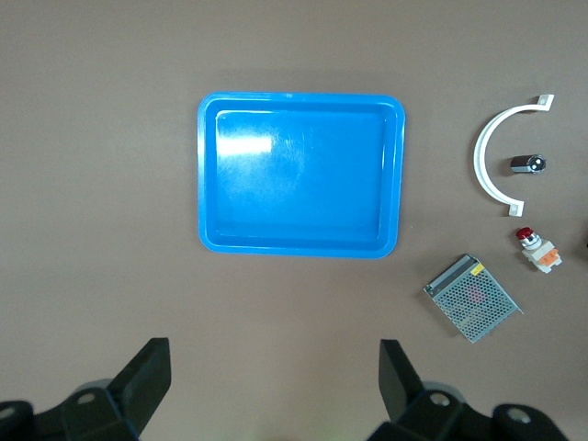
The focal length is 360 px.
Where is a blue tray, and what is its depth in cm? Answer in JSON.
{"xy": [300, 169], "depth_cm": 60.7}
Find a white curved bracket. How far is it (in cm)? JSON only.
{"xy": [544, 105], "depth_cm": 55.6}
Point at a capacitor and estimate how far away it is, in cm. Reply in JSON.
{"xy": [527, 163], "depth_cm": 54.8}
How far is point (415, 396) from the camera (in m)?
0.111
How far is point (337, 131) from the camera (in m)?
0.596
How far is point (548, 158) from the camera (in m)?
0.591
